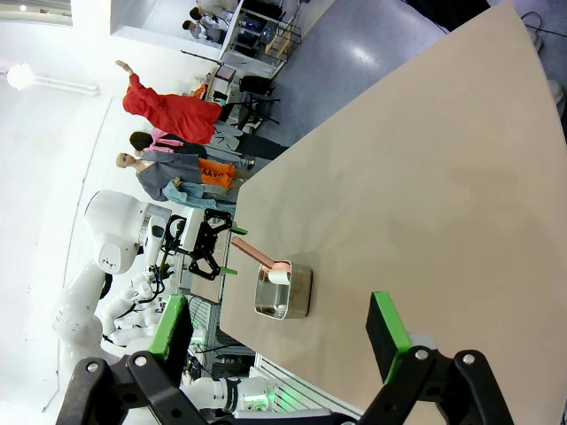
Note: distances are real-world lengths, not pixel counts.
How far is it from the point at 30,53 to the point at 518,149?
5.750 metres

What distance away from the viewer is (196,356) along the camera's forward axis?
2.033 meters

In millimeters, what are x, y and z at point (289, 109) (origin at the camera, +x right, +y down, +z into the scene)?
(51, -1198, 3414)

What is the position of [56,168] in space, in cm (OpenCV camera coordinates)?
(-349.6, -75.5, 401.7)

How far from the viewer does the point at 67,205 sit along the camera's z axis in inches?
159.72

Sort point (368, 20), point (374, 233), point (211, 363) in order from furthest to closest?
point (368, 20)
point (211, 363)
point (374, 233)

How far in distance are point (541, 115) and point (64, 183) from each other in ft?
17.276

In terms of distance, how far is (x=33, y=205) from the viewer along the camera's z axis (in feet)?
12.451

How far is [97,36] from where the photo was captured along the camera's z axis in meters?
3.366

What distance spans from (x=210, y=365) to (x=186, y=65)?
12.611 feet

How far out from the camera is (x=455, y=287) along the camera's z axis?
351 mm

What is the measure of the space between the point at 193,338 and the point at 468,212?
2.198 meters

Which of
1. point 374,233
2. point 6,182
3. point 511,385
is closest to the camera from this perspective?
point 511,385

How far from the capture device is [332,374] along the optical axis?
52.2 cm

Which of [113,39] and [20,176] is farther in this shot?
[20,176]

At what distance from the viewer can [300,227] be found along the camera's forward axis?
0.762 meters

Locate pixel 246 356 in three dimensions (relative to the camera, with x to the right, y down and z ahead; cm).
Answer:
(-28.5, 103.9, 225.4)

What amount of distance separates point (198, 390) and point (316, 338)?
1.841 feet

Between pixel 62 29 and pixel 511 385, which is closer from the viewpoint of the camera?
pixel 511 385

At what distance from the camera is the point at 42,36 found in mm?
3145

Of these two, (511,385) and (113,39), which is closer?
(511,385)

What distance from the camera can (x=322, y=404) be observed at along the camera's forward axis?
0.739 m

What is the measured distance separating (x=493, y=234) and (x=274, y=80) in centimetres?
439.5
